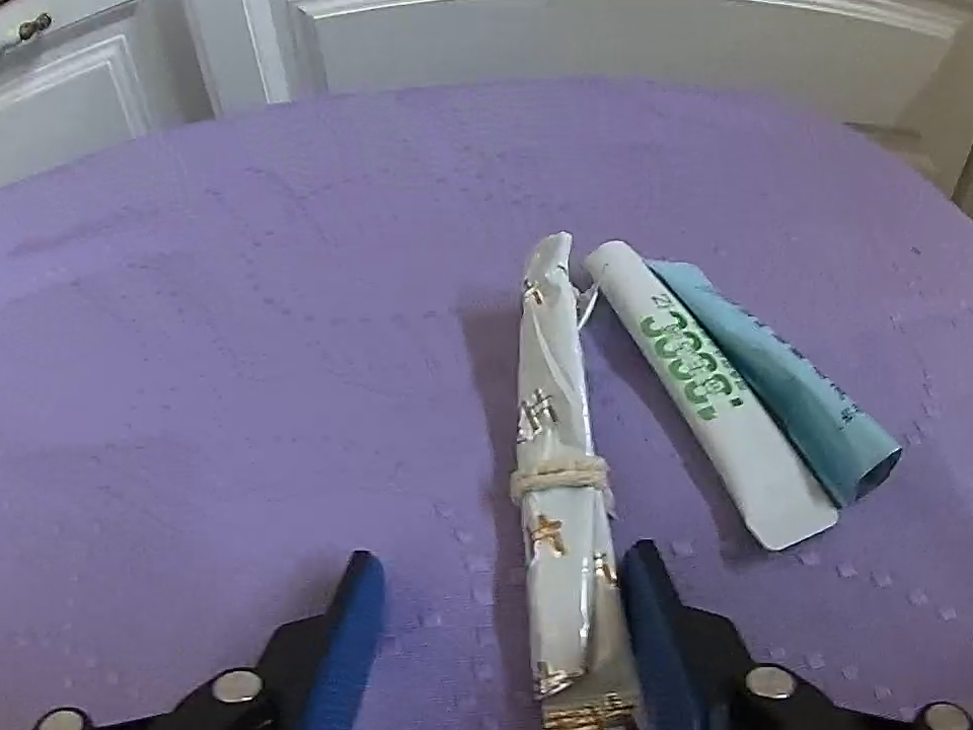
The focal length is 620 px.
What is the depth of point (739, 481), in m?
0.126
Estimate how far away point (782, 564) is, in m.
0.119
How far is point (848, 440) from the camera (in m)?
0.122
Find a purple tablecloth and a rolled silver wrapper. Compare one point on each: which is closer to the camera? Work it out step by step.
Purple tablecloth: at (138, 360), depth ≈ 16.7 cm
Rolled silver wrapper: at (564, 500), depth ≈ 12.1 cm
Depths: 12.1 < 16.7
Closer: rolled silver wrapper
